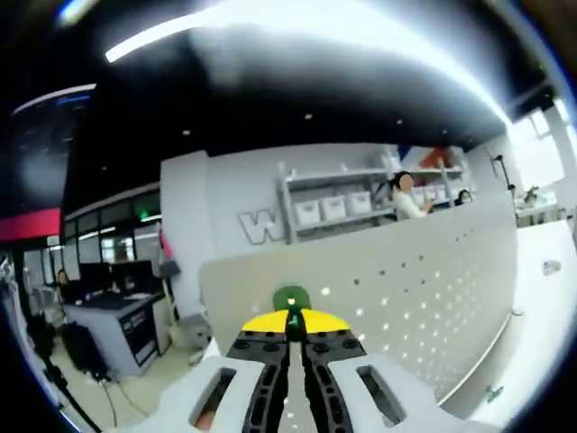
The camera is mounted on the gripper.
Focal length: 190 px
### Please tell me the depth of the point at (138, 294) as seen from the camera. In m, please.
1.64 m

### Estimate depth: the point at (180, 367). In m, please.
1.37 m

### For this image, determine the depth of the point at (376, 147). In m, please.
3.11 m

